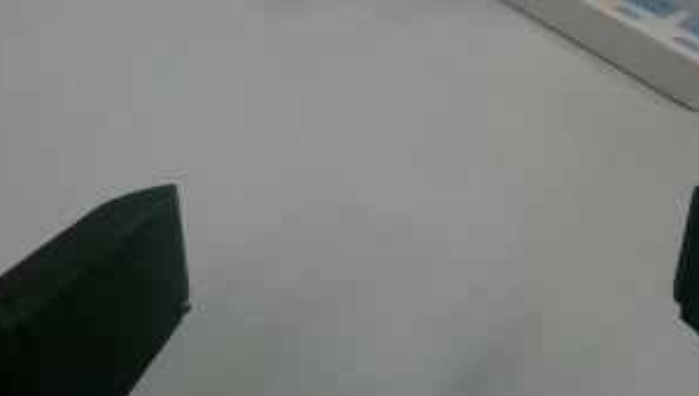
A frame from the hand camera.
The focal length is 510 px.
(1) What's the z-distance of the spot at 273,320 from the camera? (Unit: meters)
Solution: 0.173 m.
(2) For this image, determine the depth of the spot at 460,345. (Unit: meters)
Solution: 0.172 m.
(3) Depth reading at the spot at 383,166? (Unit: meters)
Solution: 0.227 m.
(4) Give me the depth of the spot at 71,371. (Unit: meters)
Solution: 0.064 m.
